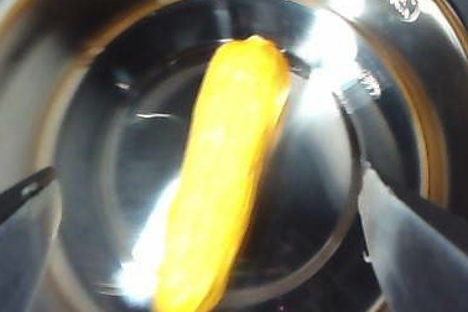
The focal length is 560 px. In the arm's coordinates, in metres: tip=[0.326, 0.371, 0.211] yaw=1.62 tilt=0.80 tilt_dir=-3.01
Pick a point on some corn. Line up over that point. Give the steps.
Corn: at (243, 94)
Going straight down, the gripper lands at: (227, 241)
Gap right in the image ≈ 0.008 m
Gap up in the image ≈ 0.062 m
Image right, in the arm's axes = (cos(yaw), sin(yaw)) = (cos(1.62), sin(1.62)) = (-0.049, 0.999)
Image up, in the arm's axes = (-sin(yaw), cos(yaw)) = (-0.999, -0.049)
Move = gap right × image right + gap up × image up = 0.008 × (-0.049, 0.999) + 0.062 × (-0.999, -0.049) = (-0.062, 0.005) m
Target = tip + move = (0.326, 0.371) + (-0.062, 0.005) = (0.264, 0.376) m
Distance to move = √((-0.062)² + 0.005²) = 0.062 m
Lined up already (within 0.02 m)? 0.062 ≥ 0.02, so no
